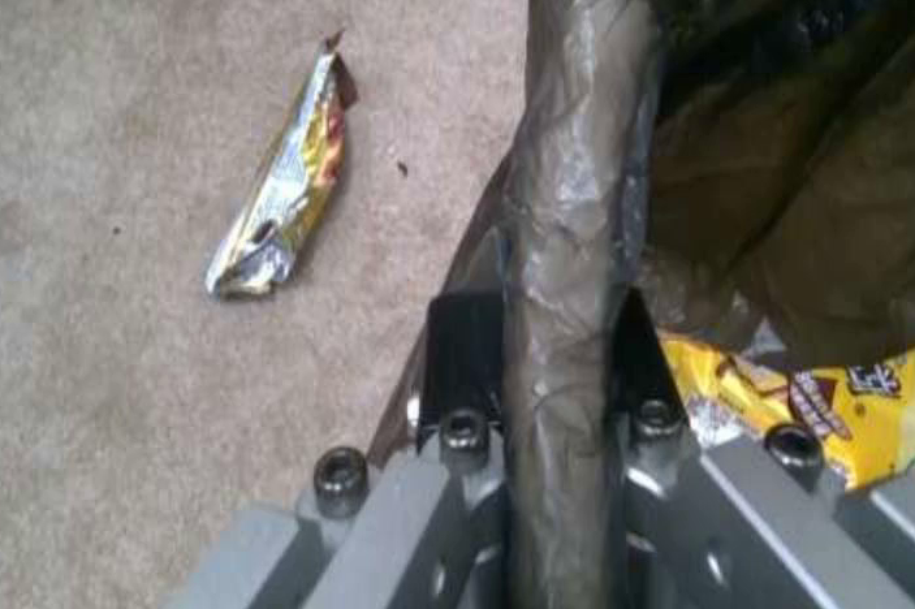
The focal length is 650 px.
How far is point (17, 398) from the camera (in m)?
0.41
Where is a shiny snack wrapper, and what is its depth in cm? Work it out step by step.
Location: (255, 258)
Opposite edges: (236, 296), (349, 75)
Apparent size = √((349 - 236)² + (296 - 75)²) = 248 px
Real size ≈ 18.6 cm
Depth = focal length × real size / apparent size = 650 × 18.6 / 248 = 48.8 cm
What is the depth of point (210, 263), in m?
0.47
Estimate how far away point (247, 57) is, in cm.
58.5
